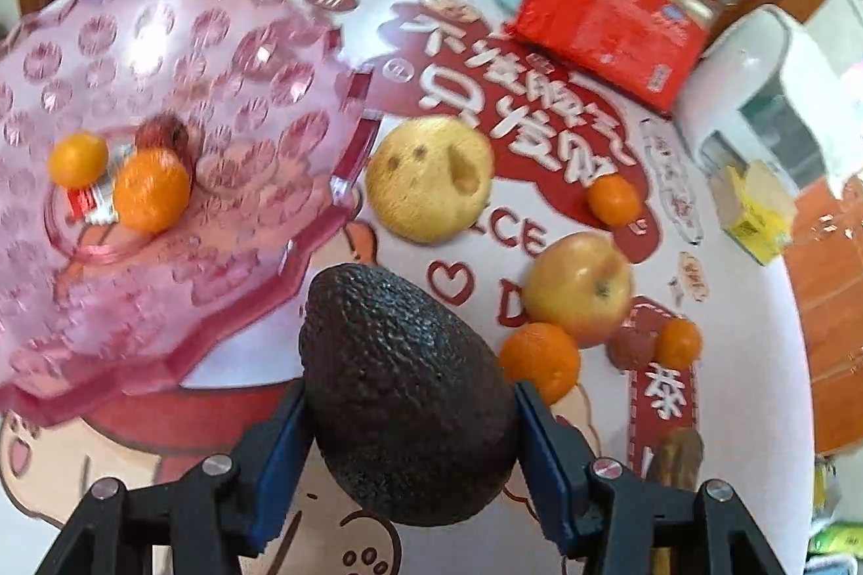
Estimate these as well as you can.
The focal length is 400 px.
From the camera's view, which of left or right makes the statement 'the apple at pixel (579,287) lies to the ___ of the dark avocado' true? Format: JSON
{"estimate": "right"}
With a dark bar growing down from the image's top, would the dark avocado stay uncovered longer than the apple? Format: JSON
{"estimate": "yes"}
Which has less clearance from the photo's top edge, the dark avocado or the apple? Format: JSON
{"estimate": "the apple"}
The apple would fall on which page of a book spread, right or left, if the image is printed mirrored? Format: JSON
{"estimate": "left"}
